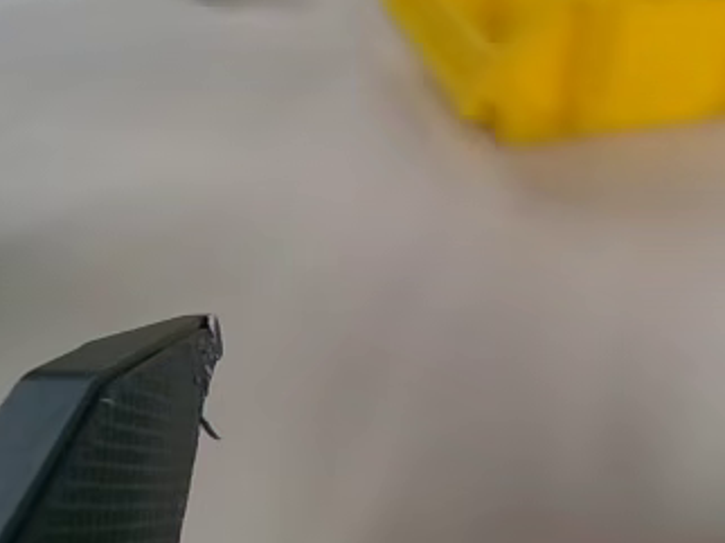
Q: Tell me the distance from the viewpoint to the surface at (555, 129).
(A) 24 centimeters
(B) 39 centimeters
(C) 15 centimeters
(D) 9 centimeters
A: B
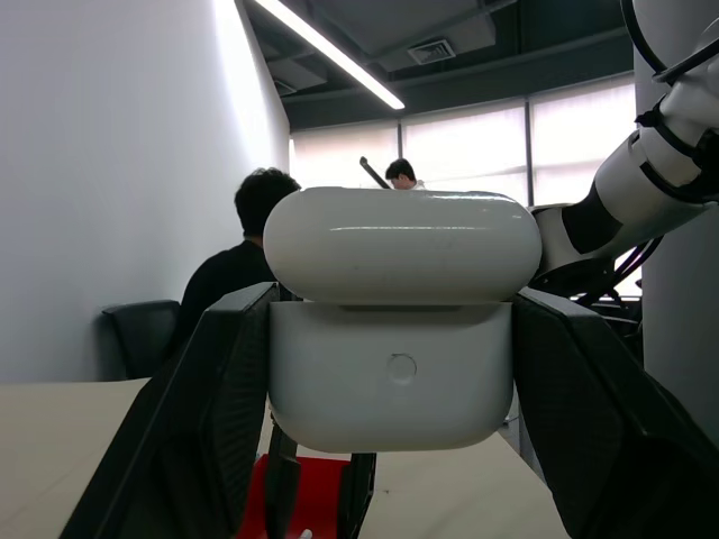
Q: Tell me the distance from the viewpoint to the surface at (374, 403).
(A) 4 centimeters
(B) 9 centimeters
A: B
